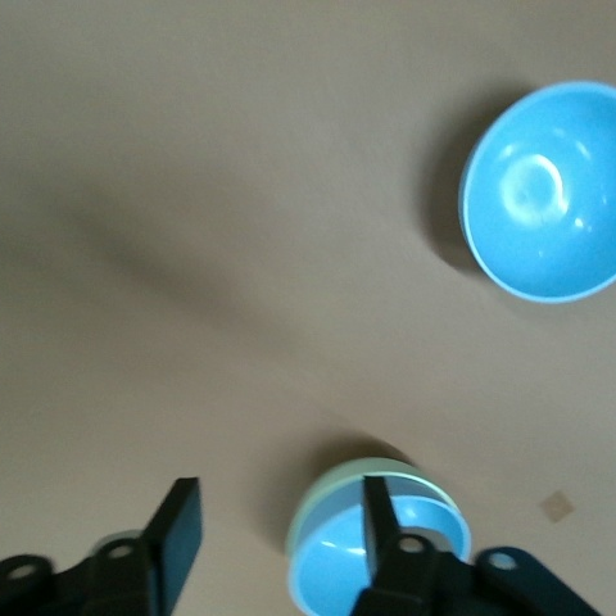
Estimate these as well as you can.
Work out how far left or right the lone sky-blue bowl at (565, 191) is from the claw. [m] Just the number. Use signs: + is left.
-0.188
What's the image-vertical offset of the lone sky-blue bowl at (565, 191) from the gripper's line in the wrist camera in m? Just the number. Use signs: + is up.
0.131
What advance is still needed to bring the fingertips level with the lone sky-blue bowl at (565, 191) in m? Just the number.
0.197
